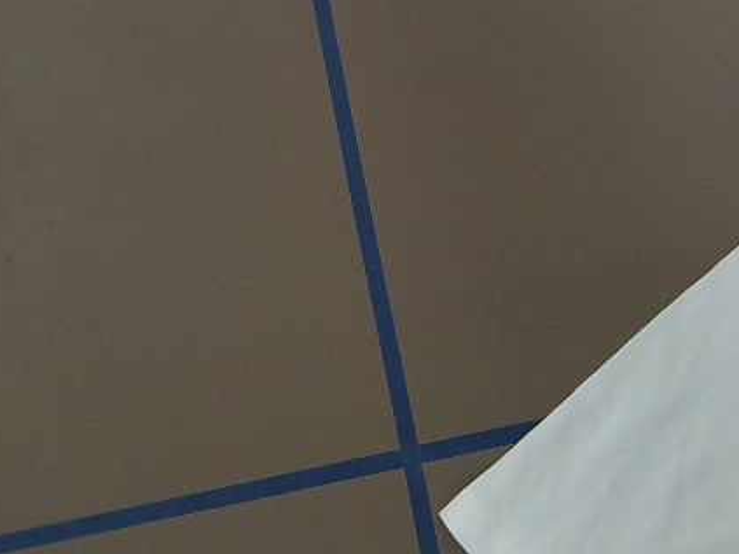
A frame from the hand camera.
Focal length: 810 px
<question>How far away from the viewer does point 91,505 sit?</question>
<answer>45.8 centimeters</answer>
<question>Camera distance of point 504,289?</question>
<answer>45.6 centimeters</answer>
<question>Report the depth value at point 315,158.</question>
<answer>48.5 centimeters</answer>
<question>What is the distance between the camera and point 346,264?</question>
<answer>47.0 centimeters</answer>
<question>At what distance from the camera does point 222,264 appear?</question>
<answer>47.8 centimeters</answer>
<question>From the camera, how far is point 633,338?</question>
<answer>44.2 centimeters</answer>
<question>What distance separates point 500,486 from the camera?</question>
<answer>43.4 centimeters</answer>
